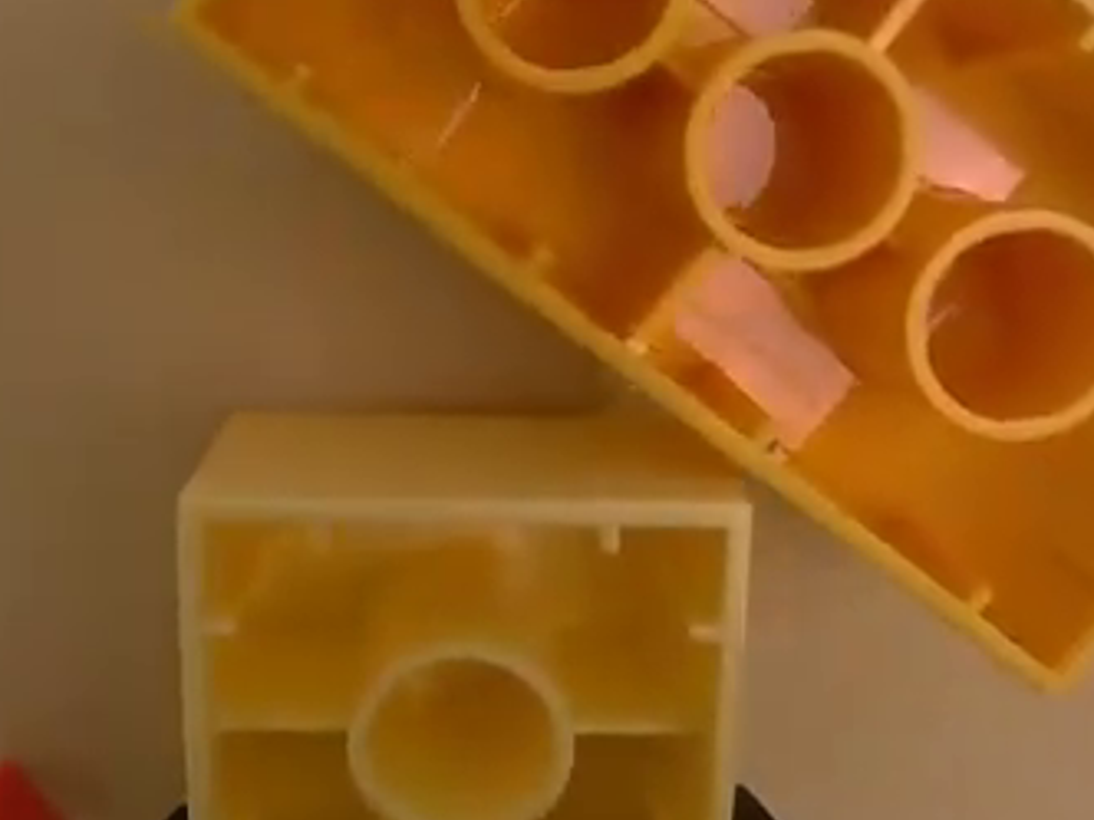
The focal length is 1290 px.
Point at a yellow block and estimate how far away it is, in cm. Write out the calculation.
Location: (469, 465)
Edge pixels: (189, 793), (729, 793)
Apparent size = 729 - 189 = 540 px
Real size ≈ 3.1 cm
Depth = focal length × real size / apparent size = 1290 × 3.1 / 540 = 7.4 cm
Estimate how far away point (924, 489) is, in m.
0.079
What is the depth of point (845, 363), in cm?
8.0
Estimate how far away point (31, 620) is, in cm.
10.1
